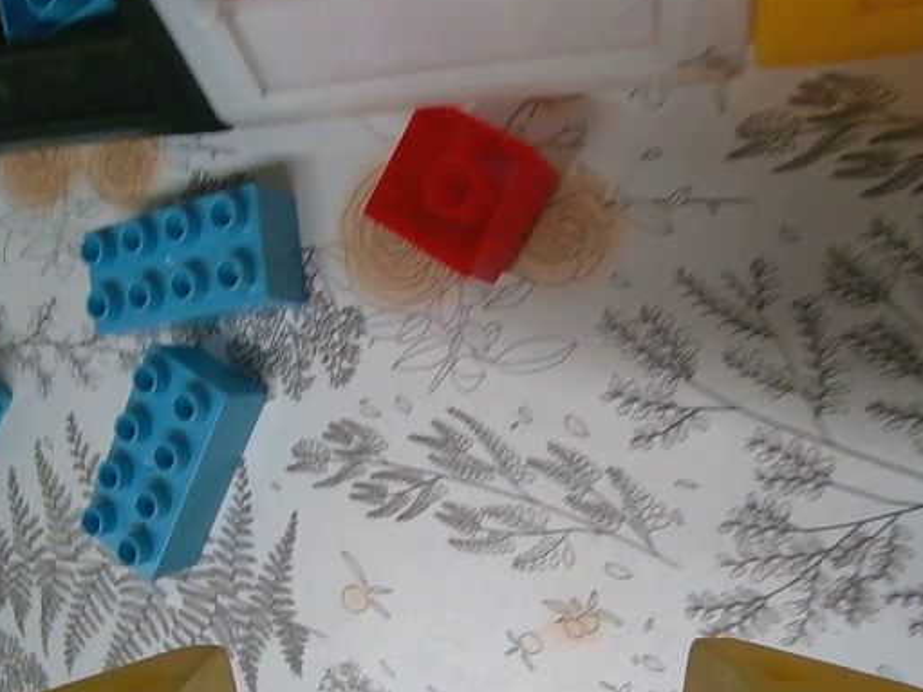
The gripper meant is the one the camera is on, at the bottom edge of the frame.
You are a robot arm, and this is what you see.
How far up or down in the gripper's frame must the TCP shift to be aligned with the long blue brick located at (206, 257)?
up: 2.7 centimetres
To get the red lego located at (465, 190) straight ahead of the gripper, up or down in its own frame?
up
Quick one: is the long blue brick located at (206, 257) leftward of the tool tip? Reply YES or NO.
YES
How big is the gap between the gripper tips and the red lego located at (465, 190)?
10.8 centimetres
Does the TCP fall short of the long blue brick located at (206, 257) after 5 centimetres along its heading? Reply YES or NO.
YES
